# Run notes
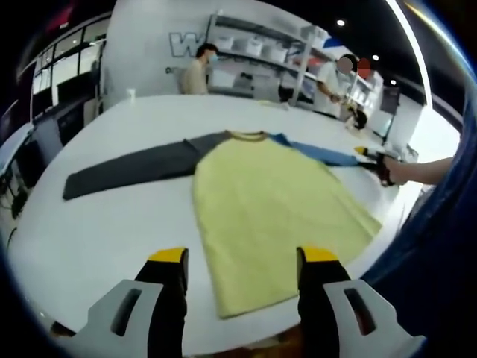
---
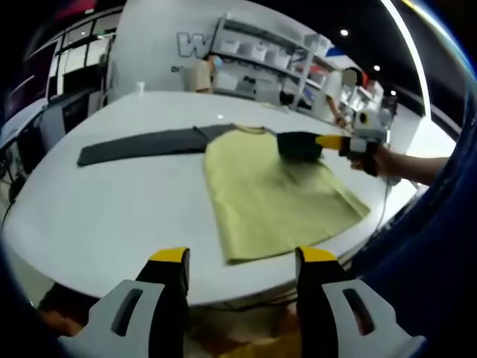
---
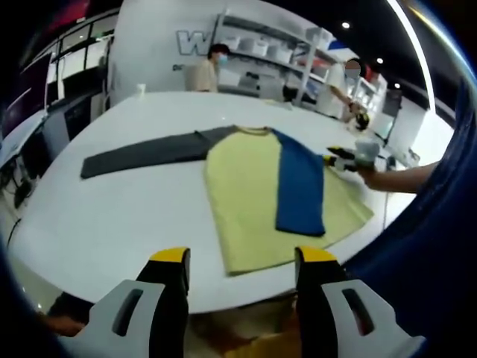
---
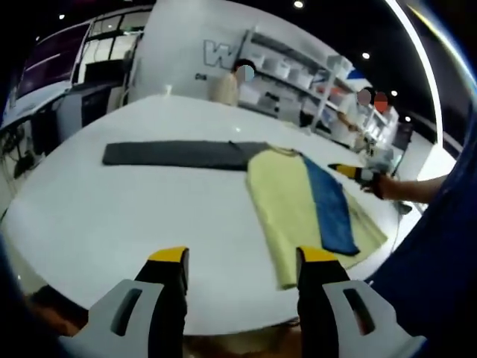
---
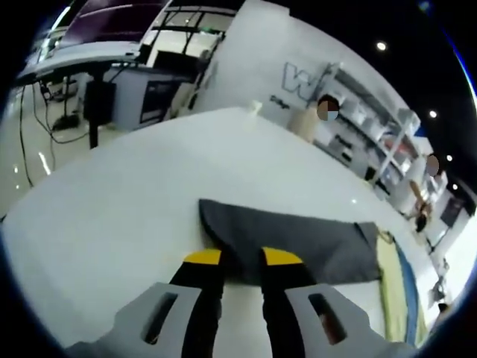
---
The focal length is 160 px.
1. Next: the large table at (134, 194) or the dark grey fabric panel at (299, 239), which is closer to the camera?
the large table
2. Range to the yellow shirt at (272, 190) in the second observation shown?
28.5 centimetres
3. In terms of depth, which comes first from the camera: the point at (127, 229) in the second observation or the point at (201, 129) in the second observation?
the point at (127, 229) in the second observation
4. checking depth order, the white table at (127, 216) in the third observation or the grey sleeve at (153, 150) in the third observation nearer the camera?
the white table
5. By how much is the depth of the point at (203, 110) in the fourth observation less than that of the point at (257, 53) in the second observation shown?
105.1 centimetres
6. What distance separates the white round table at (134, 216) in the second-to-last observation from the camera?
16.4 centimetres
